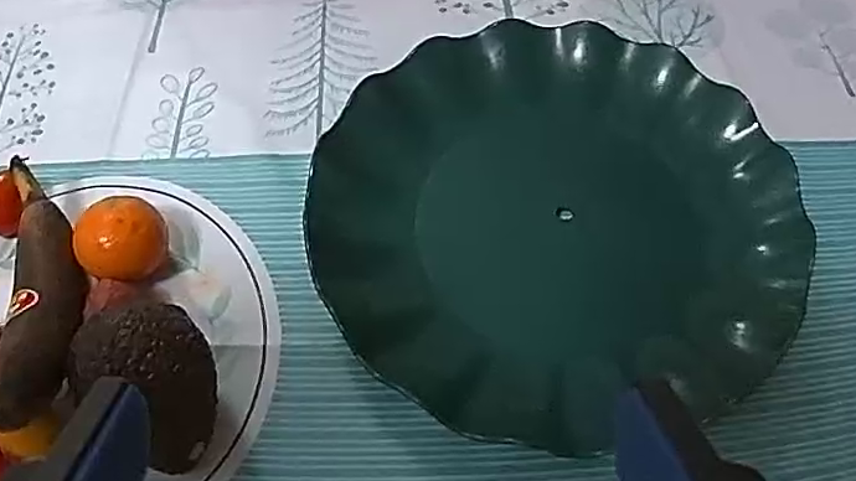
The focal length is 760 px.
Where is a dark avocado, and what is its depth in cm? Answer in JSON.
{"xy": [147, 342], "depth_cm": 27.0}
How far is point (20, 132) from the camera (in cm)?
42.0
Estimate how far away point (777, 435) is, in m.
0.285
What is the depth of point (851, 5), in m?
0.456
